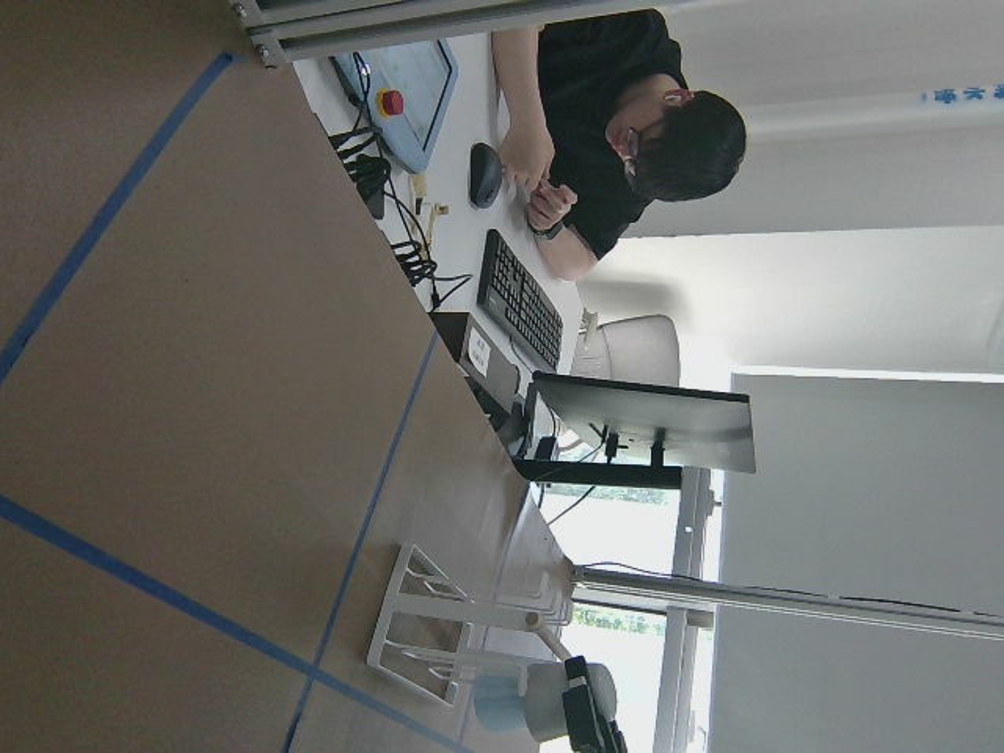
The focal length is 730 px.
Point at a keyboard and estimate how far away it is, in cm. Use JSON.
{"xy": [510, 294], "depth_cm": 134.2}
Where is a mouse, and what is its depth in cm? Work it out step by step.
Location: (487, 165)
Endpoints: (486, 145), (486, 206)
Apparent size = 206 - 145 = 61 px
Physical size ≈ 9.8 cm
Distance = focal length · physical size / apparent size = 730 · 9.8 / 61 = 117.3 cm
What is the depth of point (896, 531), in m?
2.46
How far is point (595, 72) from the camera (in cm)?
144.0
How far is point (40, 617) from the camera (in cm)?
41.5
